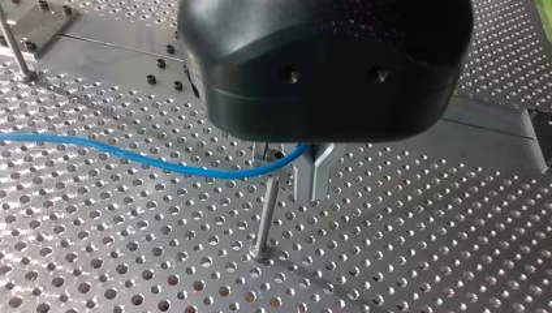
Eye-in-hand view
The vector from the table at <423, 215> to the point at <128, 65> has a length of 35.7 cm.
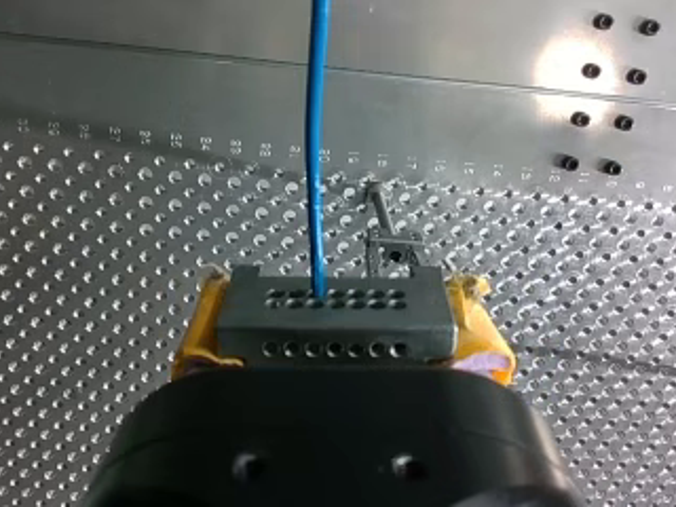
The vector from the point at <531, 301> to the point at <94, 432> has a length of 37.4 cm.
